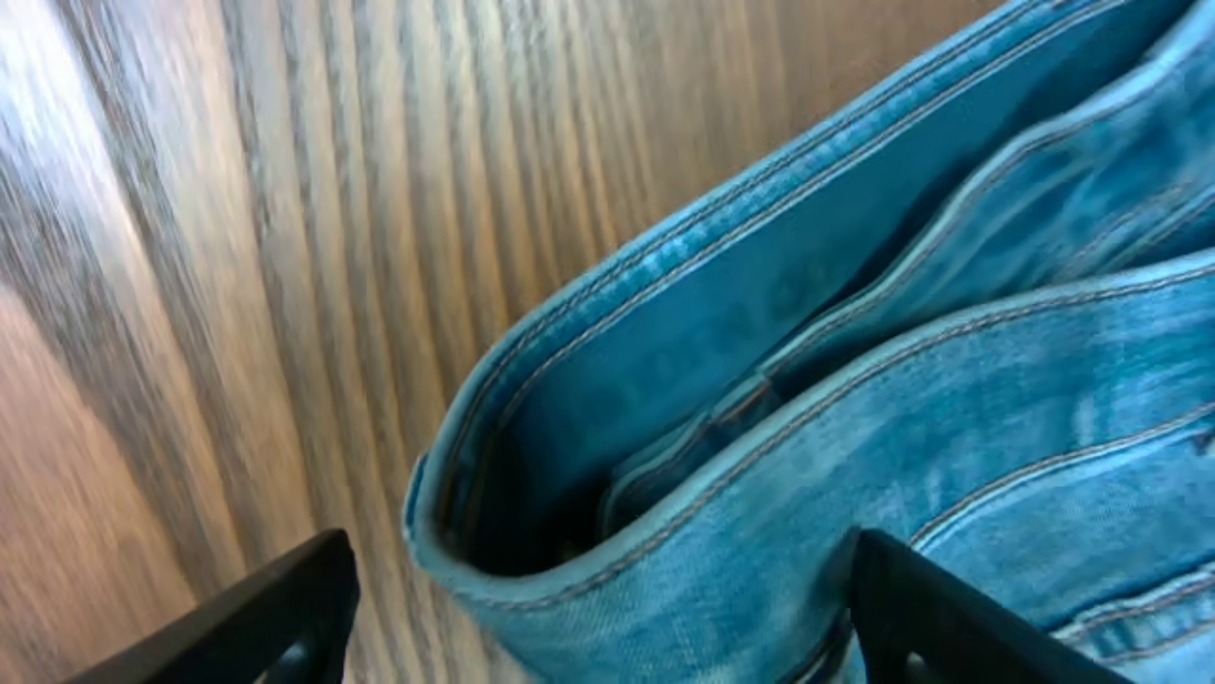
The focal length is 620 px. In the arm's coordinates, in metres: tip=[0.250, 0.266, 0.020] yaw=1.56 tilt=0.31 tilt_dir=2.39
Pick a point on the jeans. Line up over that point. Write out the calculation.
Jeans: pixel (635, 436)
Going straight down, the gripper lands at: (578, 495)
Error right in the image: about 0.010 m
Error up in the image: about 0.011 m
Image right, in the arm's axes = (cos(yaw), sin(yaw)) = (cos(1.56), sin(1.56)) = (0.011, 1.000)
Image up, in the arm's axes = (-sin(yaw), cos(yaw)) = (-1.000, 0.011)
Move = error right * image right + error up * image up = 0.010 * (0.011, 1.000) + 0.011 * (-1.000, 0.011) = (-0.011, 0.010) m
Target = tip + move = (0.250, 0.266) + (-0.011, 0.010) = (0.239, 0.276) m
Distance to move = sqrt((-0.011)^2 + 0.010^2) = 0.015 m
Lined up to begin with (within 0.02 m)? 0.015 < 0.02, so yes
